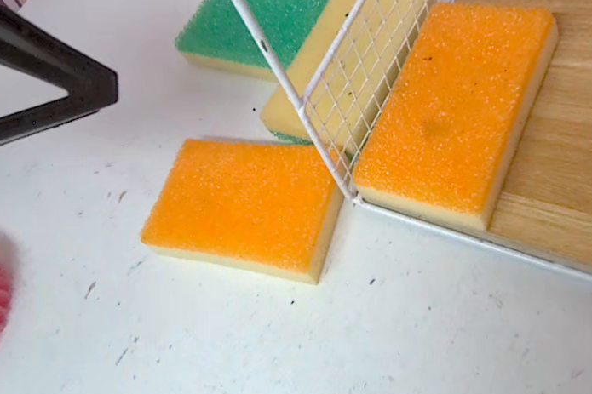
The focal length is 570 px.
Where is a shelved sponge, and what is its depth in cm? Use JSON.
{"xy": [454, 110], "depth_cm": 28.6}
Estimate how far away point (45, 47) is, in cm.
25.6
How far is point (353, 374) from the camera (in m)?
0.271
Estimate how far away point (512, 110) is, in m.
0.273
